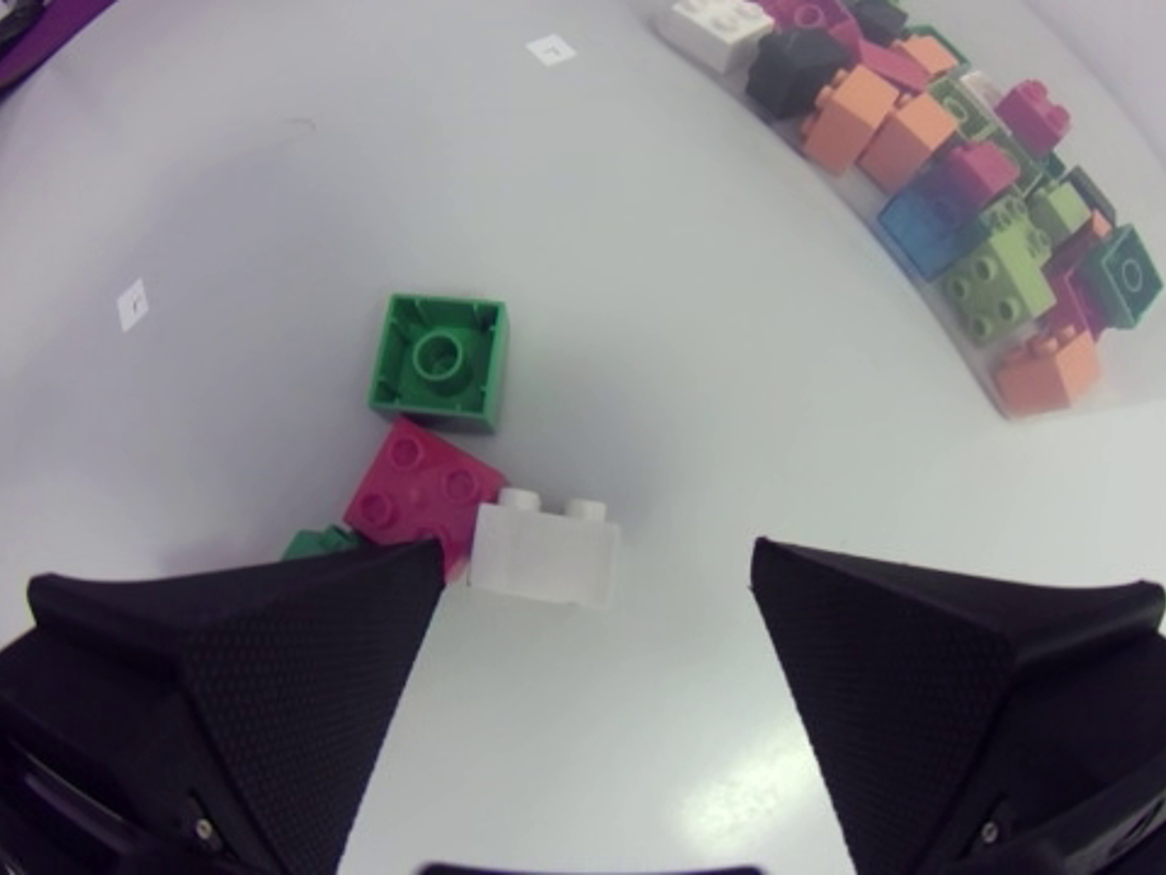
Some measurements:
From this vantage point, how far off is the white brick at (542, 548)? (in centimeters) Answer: 11.7 cm.
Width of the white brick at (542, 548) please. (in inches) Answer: 0.8 in.
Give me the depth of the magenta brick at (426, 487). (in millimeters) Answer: 130 mm.
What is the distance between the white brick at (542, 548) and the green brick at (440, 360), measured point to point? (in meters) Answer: 0.061 m.
